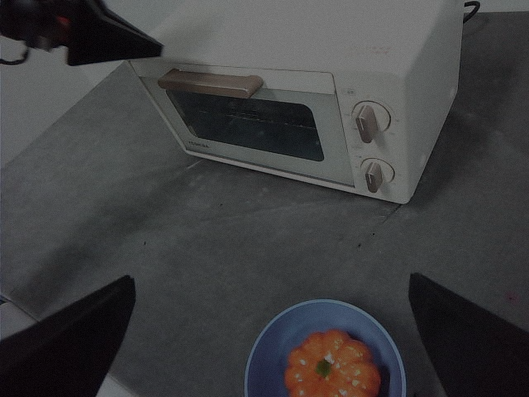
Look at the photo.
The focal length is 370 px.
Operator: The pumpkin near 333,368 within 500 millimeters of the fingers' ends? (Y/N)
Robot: Y
